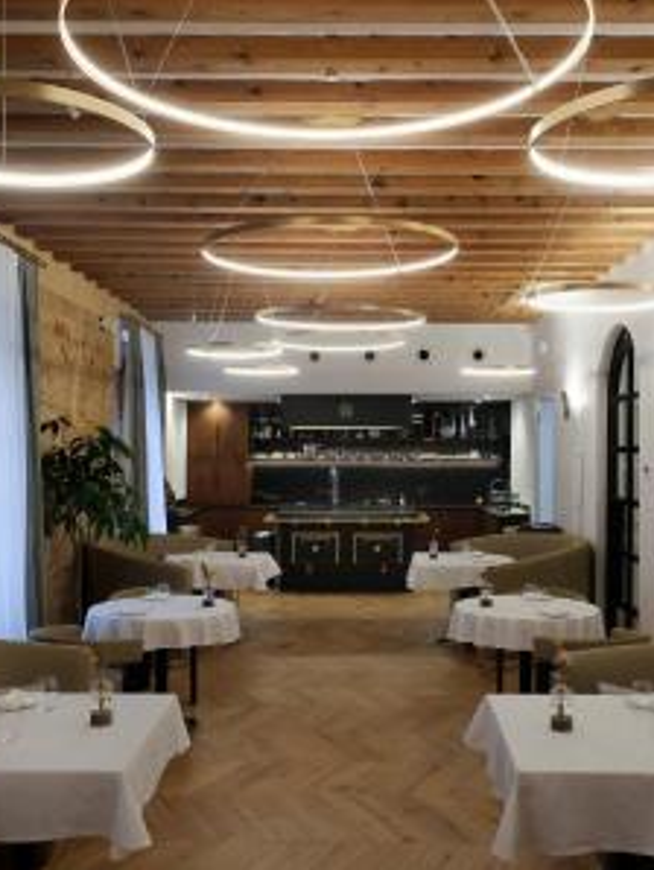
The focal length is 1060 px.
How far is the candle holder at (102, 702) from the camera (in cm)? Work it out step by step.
Endpoints: (101, 676), (101, 728)
Real size ≈ 19.3 cm
Apparent size = 728 − 676 = 52 px
Distance = focal length × real size / apparent size = 1060 × 19.3 / 52 = 393.4 cm
